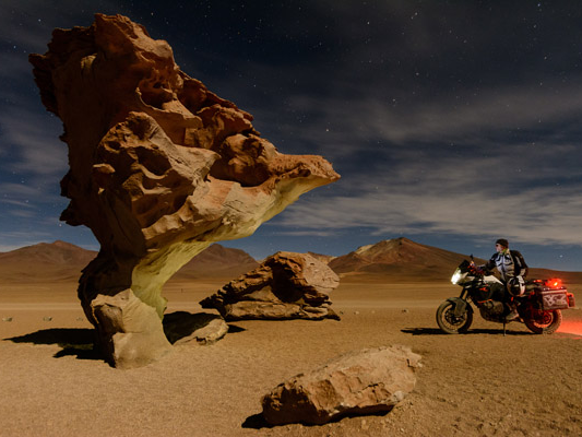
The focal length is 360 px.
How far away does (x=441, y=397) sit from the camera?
15.2 feet

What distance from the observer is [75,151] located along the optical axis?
10097 mm

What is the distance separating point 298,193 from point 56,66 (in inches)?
300

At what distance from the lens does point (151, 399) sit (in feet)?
17.2

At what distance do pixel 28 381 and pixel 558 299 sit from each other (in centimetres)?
1142

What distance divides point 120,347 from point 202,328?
8.79 ft

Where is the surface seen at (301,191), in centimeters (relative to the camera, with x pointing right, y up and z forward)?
(35, 84, 1128)

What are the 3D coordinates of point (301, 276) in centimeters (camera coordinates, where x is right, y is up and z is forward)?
(42, -226, 1378)

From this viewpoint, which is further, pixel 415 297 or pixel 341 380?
pixel 415 297

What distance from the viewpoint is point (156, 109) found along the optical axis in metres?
8.52

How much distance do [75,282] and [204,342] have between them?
240 ft

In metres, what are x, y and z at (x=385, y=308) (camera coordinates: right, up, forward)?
(5.20, -4.93, 19.48)

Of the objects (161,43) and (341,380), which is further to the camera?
(161,43)

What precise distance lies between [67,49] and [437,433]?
11577mm

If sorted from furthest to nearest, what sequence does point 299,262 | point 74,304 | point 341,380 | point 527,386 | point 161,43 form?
point 74,304, point 299,262, point 161,43, point 527,386, point 341,380

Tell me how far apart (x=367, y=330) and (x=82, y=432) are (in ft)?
27.6

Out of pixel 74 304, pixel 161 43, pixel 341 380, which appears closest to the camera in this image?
pixel 341 380

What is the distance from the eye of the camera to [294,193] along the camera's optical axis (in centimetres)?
1120

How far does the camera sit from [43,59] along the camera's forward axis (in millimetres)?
9958

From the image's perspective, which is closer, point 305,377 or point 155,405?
point 305,377

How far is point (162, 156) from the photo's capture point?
6906mm

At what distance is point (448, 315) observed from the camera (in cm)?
967

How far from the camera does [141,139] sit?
691 cm
